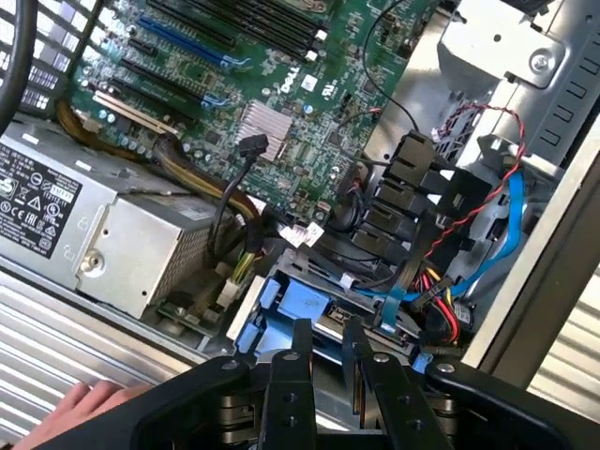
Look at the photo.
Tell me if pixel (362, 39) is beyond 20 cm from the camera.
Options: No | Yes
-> Yes
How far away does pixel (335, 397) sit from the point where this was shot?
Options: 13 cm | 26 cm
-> 26 cm
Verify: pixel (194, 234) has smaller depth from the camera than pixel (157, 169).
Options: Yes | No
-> Yes
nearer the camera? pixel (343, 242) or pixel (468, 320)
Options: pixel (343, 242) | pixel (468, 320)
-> pixel (468, 320)
